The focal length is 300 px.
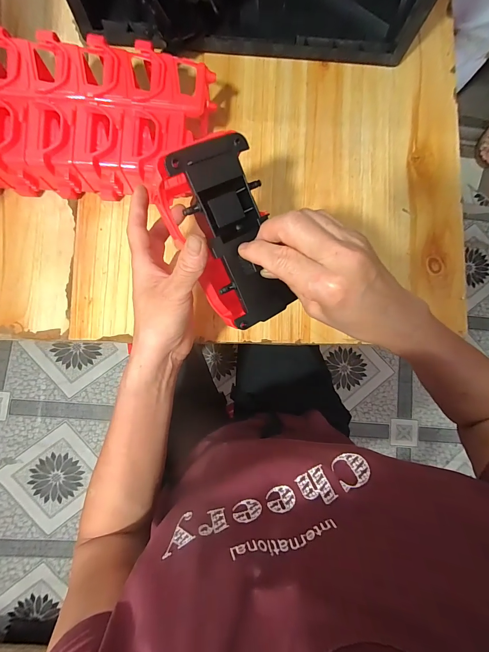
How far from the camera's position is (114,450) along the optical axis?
0.288 m

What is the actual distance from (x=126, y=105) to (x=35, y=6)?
0.259 metres

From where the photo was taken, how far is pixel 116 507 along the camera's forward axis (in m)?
0.292

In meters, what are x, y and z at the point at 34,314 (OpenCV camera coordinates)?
(-0.259, -0.014, 0.374)

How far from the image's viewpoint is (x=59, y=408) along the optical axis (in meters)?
0.879

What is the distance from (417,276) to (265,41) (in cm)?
37.7

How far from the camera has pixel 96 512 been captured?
29.6cm

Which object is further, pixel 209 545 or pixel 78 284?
pixel 78 284

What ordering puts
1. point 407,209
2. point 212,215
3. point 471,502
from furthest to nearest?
point 407,209 → point 212,215 → point 471,502

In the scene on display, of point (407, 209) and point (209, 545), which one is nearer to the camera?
point (209, 545)

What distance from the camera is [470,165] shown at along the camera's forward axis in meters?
1.036

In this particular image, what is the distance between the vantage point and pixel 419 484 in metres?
0.220

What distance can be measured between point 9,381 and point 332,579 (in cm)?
98.8

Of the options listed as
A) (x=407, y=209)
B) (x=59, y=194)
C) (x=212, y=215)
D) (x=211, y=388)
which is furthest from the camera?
(x=211, y=388)

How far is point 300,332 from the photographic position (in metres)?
0.394

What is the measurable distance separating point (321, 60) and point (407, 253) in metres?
0.297

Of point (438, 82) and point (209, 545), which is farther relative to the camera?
point (438, 82)

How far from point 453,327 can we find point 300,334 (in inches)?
8.44

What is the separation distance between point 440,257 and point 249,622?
44.6cm

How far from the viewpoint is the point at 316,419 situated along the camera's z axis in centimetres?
45.6

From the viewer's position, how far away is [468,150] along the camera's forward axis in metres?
1.023

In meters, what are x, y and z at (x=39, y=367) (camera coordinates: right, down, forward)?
(-0.589, 0.119, 0.871)

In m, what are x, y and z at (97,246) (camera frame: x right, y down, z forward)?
(-0.187, -0.101, 0.386)
